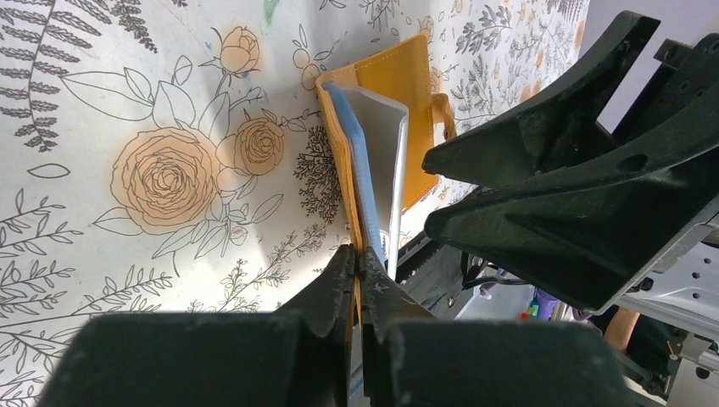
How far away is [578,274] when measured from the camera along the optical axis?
0.502 ft

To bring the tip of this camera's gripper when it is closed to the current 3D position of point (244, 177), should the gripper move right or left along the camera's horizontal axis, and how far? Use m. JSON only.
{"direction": "left", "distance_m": 0.049}

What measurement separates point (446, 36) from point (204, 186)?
7.86 inches

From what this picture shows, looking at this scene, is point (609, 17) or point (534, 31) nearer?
point (534, 31)

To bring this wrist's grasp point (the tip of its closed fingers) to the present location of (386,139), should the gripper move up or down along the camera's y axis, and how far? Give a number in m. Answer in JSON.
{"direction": "up", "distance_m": 0.052}

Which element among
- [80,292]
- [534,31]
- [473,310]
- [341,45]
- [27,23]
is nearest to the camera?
[27,23]

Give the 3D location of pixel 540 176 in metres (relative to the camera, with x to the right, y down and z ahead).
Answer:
(0.070, -0.012, 0.141)

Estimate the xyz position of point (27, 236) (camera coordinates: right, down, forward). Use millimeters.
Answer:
(-100, 9, 108)

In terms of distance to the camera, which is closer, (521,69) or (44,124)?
(44,124)

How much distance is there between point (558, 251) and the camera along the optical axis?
151 millimetres

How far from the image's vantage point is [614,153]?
0.417ft

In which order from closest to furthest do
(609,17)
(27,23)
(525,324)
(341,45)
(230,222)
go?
(525,324) < (27,23) < (230,222) < (341,45) < (609,17)

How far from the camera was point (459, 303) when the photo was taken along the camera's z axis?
41.4cm

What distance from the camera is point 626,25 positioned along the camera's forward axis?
0.17 m

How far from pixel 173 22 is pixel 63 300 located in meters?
0.10

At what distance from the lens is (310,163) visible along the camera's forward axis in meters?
0.19

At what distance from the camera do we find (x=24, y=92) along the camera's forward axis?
9.9 cm

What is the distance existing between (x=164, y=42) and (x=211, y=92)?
23mm

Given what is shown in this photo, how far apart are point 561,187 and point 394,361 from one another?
123 millimetres

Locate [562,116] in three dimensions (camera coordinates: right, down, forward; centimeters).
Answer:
(10.2, -4.6, 18.4)

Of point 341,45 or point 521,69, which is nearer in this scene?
point 341,45

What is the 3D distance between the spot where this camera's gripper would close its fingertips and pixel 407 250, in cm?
15.6

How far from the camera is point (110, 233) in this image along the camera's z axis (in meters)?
0.12

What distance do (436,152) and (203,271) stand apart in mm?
133

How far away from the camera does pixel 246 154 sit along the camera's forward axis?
0.520 feet

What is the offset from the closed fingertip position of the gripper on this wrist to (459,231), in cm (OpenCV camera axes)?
(4.3, -0.8, 0.5)

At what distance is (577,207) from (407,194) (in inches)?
4.68
